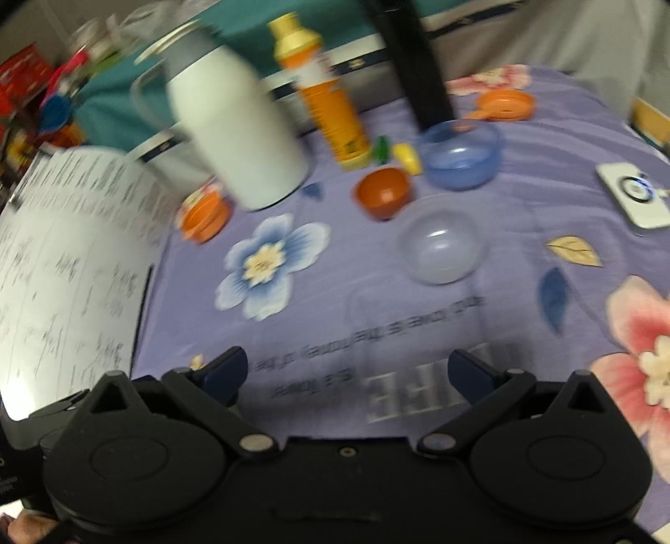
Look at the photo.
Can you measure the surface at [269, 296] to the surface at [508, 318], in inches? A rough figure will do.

From the surface at [269, 296] to the surface at [508, 318] it is 10 inches.

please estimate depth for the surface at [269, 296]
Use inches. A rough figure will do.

From the lens, the surface at [269, 296] is about 14 inches away.

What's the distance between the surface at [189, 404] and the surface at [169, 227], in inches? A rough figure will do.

A string stretched from the surface at [189, 404] to the surface at [169, 227] would measure 25 inches.

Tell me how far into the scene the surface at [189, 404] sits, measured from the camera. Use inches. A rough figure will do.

From where the picture was taken, the surface at [189, 404] is about 3 inches away.

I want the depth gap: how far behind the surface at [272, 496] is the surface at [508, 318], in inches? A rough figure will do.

Relative to the camera, the surface at [508, 318] is deeper than the surface at [272, 496] by 7 inches.

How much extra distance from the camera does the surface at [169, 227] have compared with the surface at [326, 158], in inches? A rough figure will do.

The depth offset of the surface at [169, 227] relative to the surface at [326, 158] is 4 inches.

